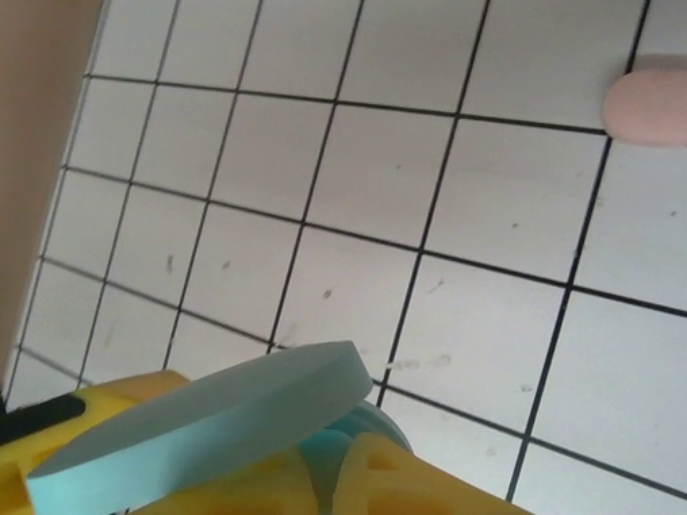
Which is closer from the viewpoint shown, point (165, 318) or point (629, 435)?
point (629, 435)

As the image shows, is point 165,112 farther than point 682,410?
Yes

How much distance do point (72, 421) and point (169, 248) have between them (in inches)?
15.08

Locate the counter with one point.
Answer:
(490, 198)

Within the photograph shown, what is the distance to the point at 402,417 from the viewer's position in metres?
0.377

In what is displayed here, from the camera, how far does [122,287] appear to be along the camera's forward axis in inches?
19.74

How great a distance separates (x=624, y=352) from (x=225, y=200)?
1.057ft

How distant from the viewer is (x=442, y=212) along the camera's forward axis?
15.13 inches

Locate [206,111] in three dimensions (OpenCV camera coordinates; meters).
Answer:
(-0.125, -0.133, 0.484)

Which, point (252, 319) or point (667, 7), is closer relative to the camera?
point (667, 7)

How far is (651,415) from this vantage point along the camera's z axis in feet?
1.045

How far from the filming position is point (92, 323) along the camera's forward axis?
0.512 metres

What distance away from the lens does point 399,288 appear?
1.278ft

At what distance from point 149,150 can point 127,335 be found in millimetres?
179

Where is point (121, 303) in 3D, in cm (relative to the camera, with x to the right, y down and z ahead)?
(-21.3, 4.4, 49.9)

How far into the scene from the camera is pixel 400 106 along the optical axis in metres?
0.407

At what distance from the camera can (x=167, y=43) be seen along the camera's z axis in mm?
516

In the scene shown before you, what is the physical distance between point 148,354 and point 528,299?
33.0 centimetres
